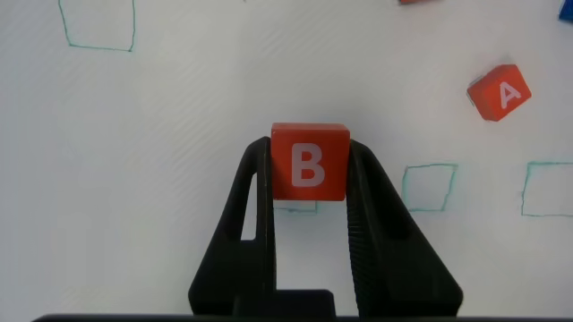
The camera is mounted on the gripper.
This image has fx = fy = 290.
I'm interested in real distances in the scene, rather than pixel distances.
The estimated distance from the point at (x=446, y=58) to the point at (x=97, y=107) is 252 mm.
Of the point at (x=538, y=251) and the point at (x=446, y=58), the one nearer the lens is the point at (x=446, y=58).
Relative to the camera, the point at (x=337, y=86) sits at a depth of 208 mm.
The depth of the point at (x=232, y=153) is 215 mm.
